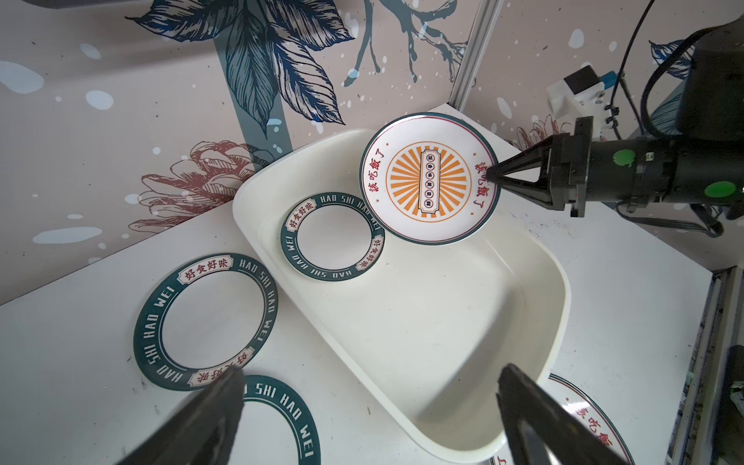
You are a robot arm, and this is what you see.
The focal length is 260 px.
In a straight line, how far is the teal-rimmed plate at (332, 237) from the fingertips?
[A] 137.5 cm
[B] 37.9 cm
[C] 72.2 cm
B
Operator question: is the orange sunburst plate at (428, 179) to the gripper's left in this view?
[A] Yes
[B] No
B
What distance along the pointing axis separates the jaws from the orange sunburst plate at (428, 179)?
[A] 14.9 cm
[B] 8.1 cm
[C] 50.4 cm
[D] 27.4 cm
D
